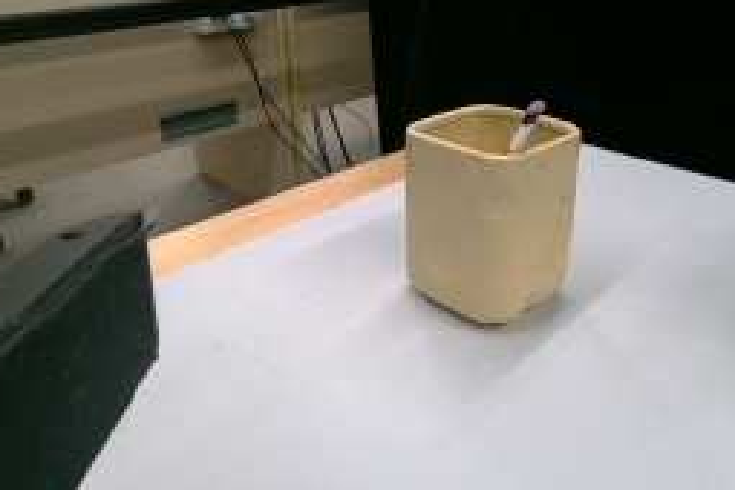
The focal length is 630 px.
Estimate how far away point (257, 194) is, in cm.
202.0
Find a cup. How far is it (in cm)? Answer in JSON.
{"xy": [488, 211], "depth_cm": 33.0}
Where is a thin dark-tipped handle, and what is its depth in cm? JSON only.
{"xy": [526, 122], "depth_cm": 31.0}
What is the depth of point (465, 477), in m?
0.270
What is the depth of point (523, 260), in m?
0.350
